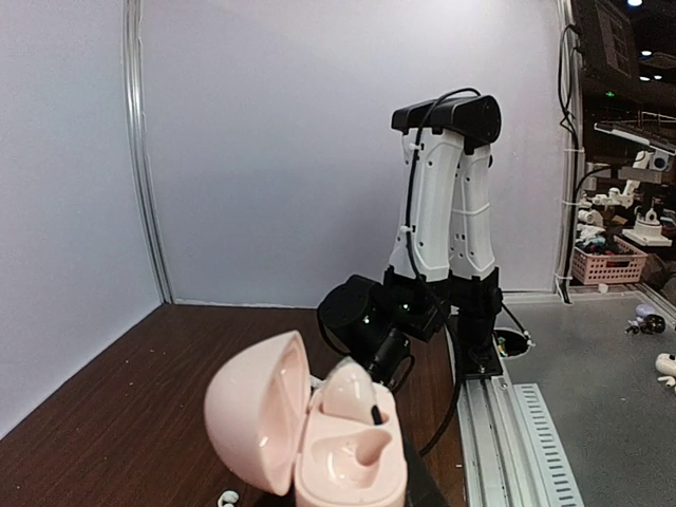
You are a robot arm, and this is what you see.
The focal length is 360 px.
1. For this photo, is the spot at (x=638, y=246) or the spot at (x=98, y=222) closer to the camera?
The spot at (x=98, y=222)
2. For this photo, is the spot at (x=292, y=183) or the spot at (x=424, y=167) closer to the camera?
The spot at (x=424, y=167)
3. For this photo, is the spot at (x=527, y=324) or the spot at (x=134, y=126) closer to the camera?
The spot at (x=527, y=324)
4. Estimate the distance between the camera and the spot at (x=431, y=226).
39.5 cm
5. Report the point-to-point distance between the spot at (x=527, y=324) and the spot at (x=134, y=126).
102.0 cm
